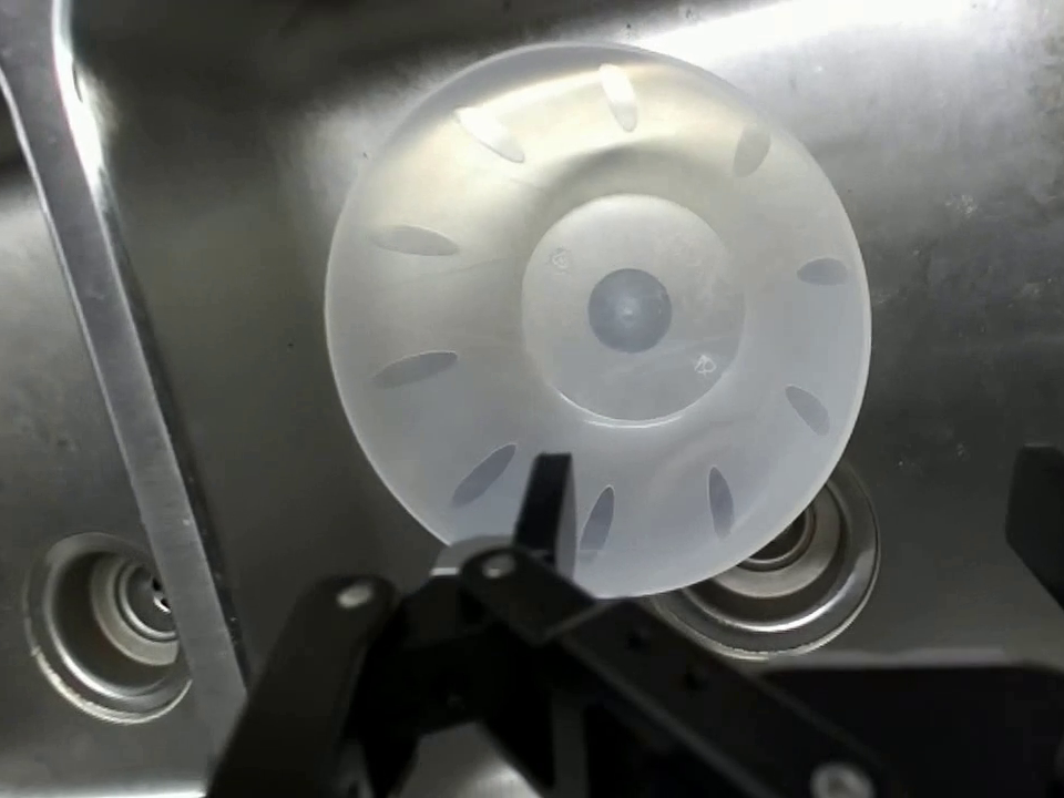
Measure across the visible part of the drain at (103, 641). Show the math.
Actual size ≈ 10.8 cm
Edges: (75, 537), (126, 722)
Size in the image = √((126 − 75)² + (722 − 537)²) = 192 px
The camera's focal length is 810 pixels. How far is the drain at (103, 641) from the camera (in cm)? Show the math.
Depth = focal length × actual size / size in the image = 810 × 10.8 / 192 = 45.6 cm
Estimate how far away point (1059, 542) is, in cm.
14.2
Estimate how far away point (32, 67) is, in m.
0.263
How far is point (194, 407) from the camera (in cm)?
28.6
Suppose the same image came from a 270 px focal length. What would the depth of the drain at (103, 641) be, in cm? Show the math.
Depth = focal length × actual size / size in the image = 270 × 10.8 / 192 = 15.2 cm
